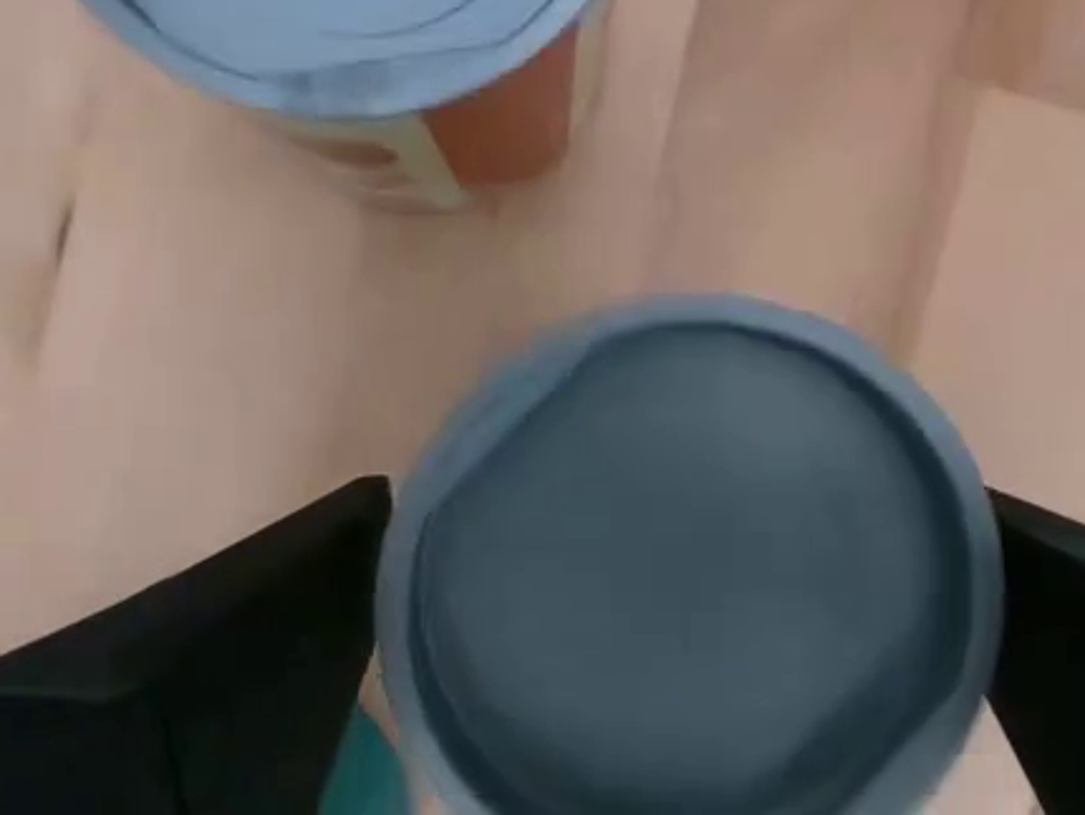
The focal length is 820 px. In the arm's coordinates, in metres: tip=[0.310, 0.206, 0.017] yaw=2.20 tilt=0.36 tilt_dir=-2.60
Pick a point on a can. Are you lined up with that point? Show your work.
Can: at (700, 548)
Where the gripper would land: (671, 506)
Error right in the image ≈ 0.000 m
Error up in the image ≈ 0.000 m
Image right, in the arm's axes = (cos(yaw), sin(yaw)) = (cos(2.20), sin(2.20)) = (-0.589, 0.808)
Image up, in the arm's axes = (-sin(yaw), cos(yaw)) = (-0.808, -0.589)
Move = error right × image right + error up × image up = 0.000 × (-0.589, 0.808) + 0.000 × (-0.808, -0.589) = (0.000, 0.000) m
New position = tip + move = (0.310, 0.206) + (0.000, 0.000) = (0.310, 0.206) m
Distance to move = √(0.000² + 0.000²) = 0.000 m
Lined up (within 0.02 m)? 0.000 < 0.02, so yes
